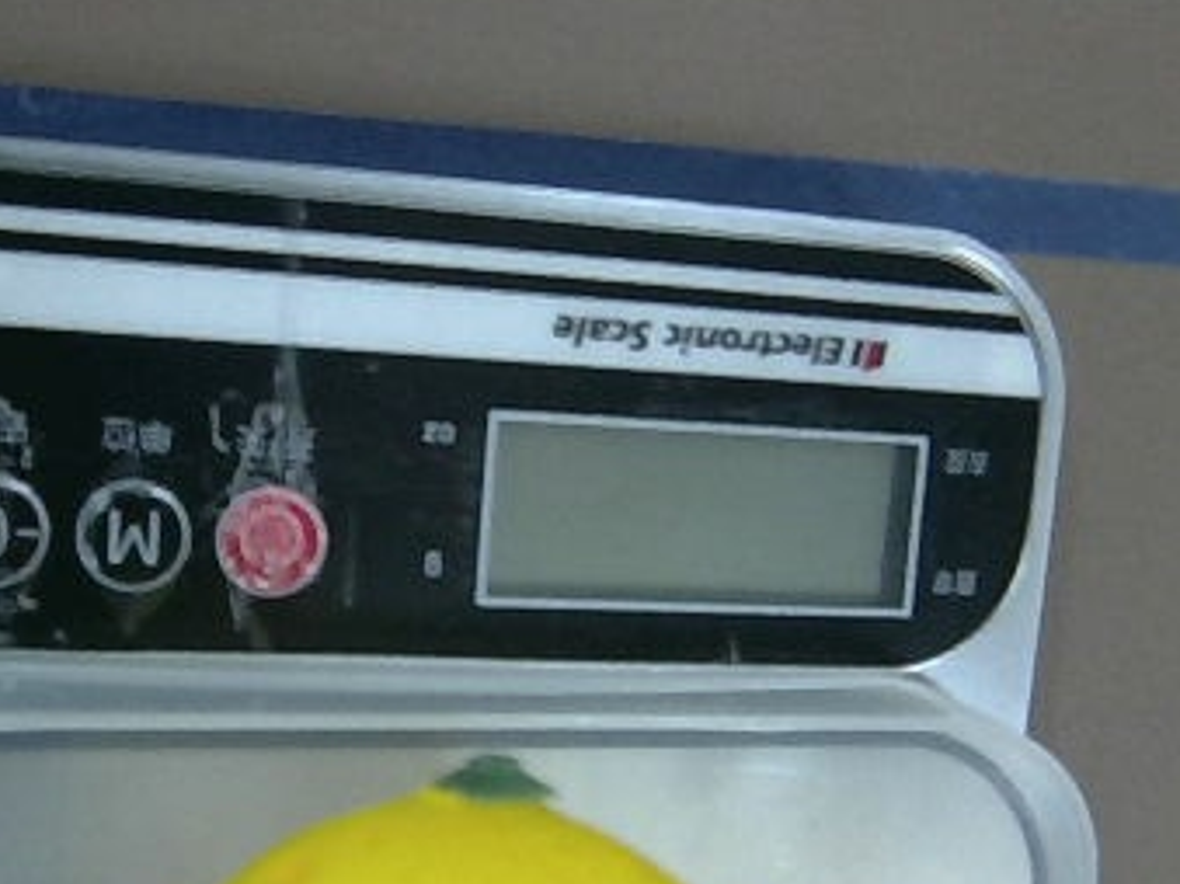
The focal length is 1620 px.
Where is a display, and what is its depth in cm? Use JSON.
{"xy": [607, 516], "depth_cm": 18.2}
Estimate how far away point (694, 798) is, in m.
0.176
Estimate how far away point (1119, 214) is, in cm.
21.3
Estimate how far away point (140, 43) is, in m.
0.180
